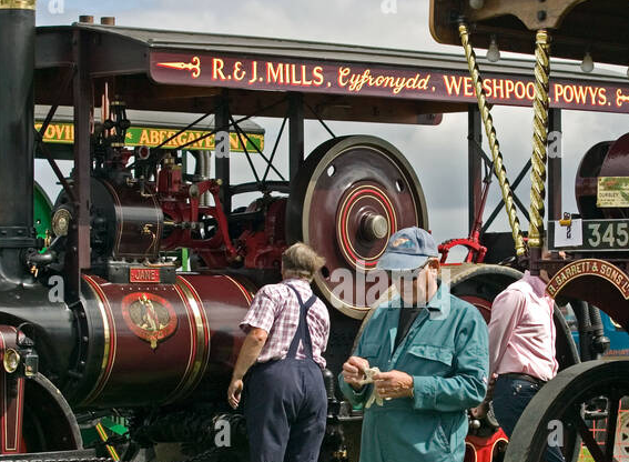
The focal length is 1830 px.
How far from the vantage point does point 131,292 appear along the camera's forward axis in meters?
9.38

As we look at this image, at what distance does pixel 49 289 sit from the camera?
9.12m

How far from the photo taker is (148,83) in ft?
33.5

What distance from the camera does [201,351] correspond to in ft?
31.3

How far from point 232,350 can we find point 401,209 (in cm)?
135

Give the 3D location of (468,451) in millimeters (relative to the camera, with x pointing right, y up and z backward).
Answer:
(866, -1236, -10214)

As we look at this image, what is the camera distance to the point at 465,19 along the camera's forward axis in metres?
7.34

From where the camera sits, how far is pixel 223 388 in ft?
32.4

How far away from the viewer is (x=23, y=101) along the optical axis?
926 centimetres

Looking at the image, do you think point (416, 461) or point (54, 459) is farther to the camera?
point (54, 459)

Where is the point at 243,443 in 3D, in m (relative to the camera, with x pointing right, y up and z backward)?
(-0.39, -1.15, -9.90)

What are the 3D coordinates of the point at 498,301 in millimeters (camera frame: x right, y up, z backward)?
(827, -315, -8195)

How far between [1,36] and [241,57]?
1225 mm

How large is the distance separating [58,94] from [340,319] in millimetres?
1961

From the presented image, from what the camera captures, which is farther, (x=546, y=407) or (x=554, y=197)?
(x=554, y=197)

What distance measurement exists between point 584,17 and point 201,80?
2456mm

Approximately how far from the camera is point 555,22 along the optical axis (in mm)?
6903

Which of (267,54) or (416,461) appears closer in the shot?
(416,461)

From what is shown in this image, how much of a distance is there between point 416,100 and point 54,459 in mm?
3341

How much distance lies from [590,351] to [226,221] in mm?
2598

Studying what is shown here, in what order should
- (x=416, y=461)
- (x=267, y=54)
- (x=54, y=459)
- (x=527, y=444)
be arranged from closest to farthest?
(x=416, y=461)
(x=527, y=444)
(x=54, y=459)
(x=267, y=54)

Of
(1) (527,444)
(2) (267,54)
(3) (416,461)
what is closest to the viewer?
(3) (416,461)

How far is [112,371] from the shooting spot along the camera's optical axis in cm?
919
